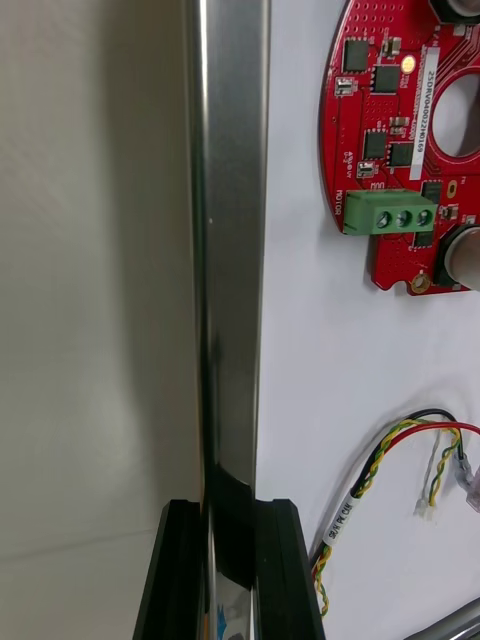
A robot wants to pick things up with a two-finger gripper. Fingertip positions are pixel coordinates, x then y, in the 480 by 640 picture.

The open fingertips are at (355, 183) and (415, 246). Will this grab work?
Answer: No

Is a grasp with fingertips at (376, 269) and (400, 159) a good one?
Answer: Yes

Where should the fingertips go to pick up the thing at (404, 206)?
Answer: [[381, 267], [399, 155]]

